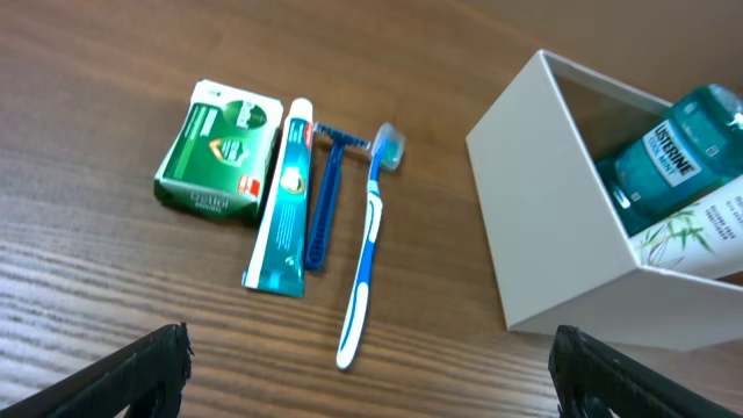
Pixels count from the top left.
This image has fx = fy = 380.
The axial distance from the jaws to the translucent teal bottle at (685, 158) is 21.5 centimeters.
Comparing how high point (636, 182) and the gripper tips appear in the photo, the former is higher.
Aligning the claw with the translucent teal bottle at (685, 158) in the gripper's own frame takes 24.9 centimeters right and 2.2 centimeters down.
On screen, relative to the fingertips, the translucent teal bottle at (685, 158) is higher.
